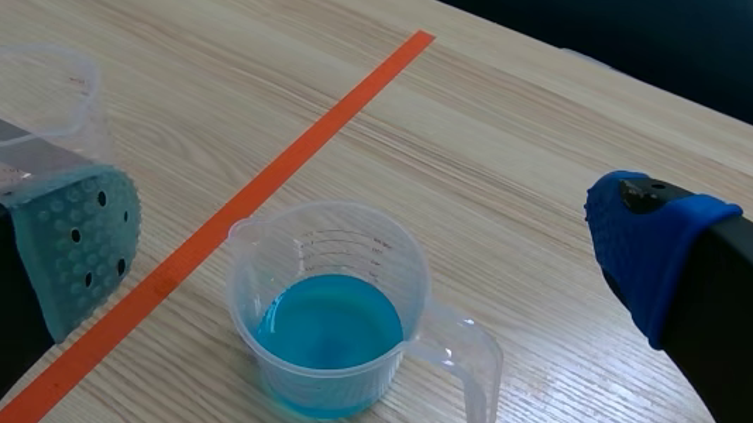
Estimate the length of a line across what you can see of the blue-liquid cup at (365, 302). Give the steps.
Actual span: about 10.4 cm
Edge pixels: (347, 414), (381, 214)
Apparent span = sqrt((381 - 347)^2 + (414 - 214)^2) = 203 px
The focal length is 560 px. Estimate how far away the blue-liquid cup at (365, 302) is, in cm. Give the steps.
Distance = focal length * actual span / apparent span = 560 * 10.4 / 203 = 28.7 cm
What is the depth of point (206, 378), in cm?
30.2
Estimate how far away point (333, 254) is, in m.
0.30
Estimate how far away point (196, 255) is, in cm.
35.2
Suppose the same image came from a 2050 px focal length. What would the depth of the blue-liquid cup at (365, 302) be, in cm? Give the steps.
Distance = focal length * actual span / apparent span = 2050 * 10.4 / 203 = 105.0 cm
